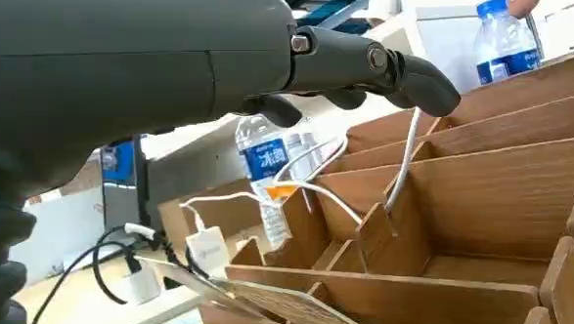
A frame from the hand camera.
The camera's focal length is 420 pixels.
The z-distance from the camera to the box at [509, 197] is 176 millimetres.
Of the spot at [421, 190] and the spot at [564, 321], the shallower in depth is the spot at [564, 321].
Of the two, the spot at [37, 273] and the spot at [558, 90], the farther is the spot at [37, 273].
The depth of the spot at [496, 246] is 190 millimetres.
